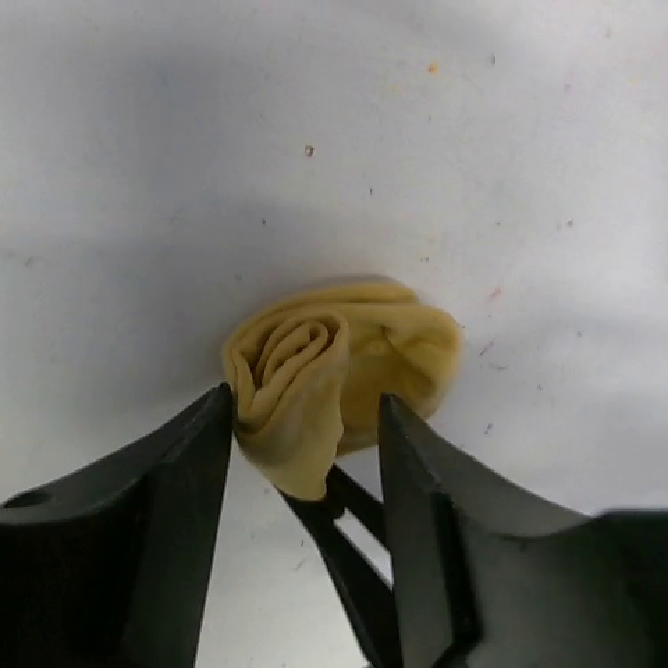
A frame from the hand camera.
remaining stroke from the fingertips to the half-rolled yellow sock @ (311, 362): 0.5 inches
